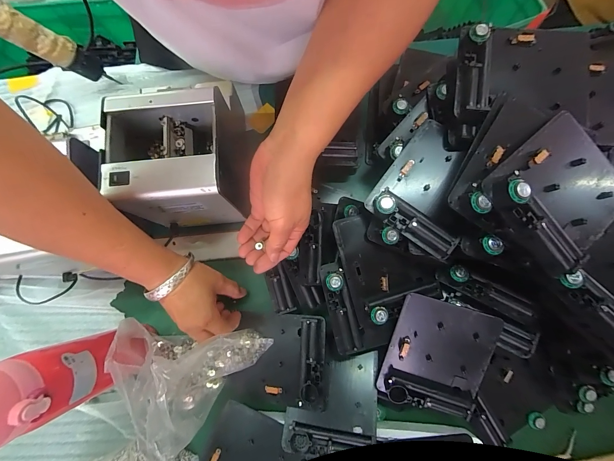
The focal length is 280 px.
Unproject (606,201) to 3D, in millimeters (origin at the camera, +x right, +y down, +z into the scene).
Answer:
(285, -28, 266)

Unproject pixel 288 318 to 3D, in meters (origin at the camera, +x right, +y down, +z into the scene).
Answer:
(-0.025, 0.121, 0.381)

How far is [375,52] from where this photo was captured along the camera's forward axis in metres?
0.231

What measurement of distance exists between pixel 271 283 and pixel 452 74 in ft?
1.115

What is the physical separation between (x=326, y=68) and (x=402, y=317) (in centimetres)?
27.7

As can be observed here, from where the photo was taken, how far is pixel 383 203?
0.307 m

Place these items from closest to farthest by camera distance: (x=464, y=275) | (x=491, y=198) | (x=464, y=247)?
(x=491, y=198)
(x=464, y=247)
(x=464, y=275)

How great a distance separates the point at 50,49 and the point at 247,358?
484 millimetres

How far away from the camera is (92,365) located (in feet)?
0.913

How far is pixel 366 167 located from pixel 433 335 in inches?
10.01

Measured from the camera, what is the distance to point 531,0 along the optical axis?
0.958 metres

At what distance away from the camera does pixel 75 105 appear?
46.0cm

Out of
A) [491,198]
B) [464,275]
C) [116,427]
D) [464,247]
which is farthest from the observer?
[116,427]

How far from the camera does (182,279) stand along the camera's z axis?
12.33 inches

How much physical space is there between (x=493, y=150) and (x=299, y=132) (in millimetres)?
190

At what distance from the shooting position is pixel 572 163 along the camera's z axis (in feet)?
0.885

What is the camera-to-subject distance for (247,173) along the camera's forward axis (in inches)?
17.89

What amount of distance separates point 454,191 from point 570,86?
0.590ft

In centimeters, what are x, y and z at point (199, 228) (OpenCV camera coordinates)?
(-16.1, -0.3, 41.6)

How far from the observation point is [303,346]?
35.7 cm

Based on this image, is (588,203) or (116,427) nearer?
(588,203)

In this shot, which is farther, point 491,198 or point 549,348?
point 549,348

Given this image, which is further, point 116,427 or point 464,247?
point 116,427
